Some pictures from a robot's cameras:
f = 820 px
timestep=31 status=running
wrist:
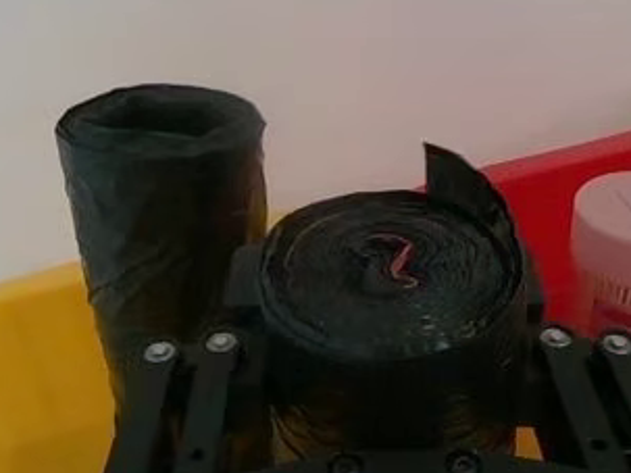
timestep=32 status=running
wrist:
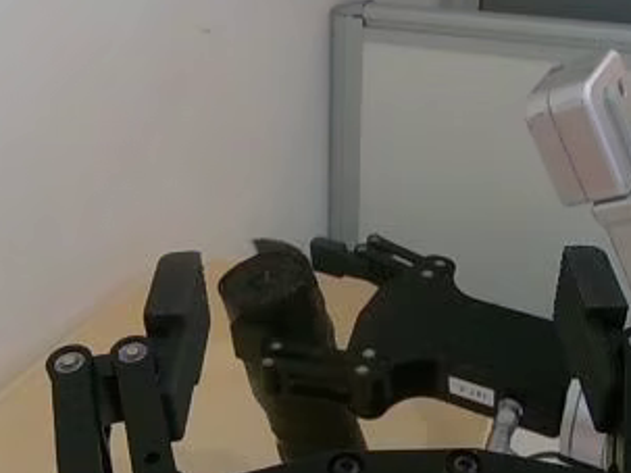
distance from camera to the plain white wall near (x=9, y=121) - 46.6 cm
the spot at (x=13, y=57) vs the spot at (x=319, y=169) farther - the spot at (x=319, y=169)
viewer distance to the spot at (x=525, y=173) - 78.8 cm
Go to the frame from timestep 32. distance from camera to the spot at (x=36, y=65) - 47.1 cm
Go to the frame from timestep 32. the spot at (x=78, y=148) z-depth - 52.3 cm
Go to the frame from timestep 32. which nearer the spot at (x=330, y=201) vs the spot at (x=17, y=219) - the spot at (x=17, y=219)
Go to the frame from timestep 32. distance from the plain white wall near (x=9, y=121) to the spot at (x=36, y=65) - 3.6 cm
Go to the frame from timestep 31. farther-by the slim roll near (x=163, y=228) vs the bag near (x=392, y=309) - 5.2 cm
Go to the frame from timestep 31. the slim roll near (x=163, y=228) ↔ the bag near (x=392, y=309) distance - 7.3 cm
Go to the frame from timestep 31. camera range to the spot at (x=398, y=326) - 14.3 cm
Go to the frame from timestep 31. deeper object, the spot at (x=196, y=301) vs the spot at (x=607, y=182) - the spot at (x=607, y=182)
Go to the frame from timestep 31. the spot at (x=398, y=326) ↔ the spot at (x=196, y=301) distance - 8.0 cm
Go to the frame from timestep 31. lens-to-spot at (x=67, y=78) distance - 38.6 cm
